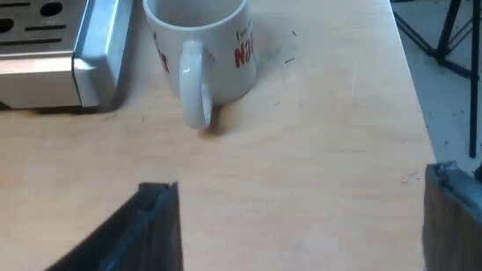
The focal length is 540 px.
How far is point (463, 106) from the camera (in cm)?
140.5
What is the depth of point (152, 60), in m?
0.507
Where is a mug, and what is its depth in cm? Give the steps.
Position in the image: (198, 30)
Edge pixels: (160, 59), (253, 23)
Size in pixels = √((253 - 160)² + (59 - 23)²) = 100 px
Real size ≈ 8.1 cm
Distance from the camera = focal length · real size / size in pixels = 540 · 8.1 / 100 = 43.7 cm
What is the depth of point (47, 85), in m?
0.438
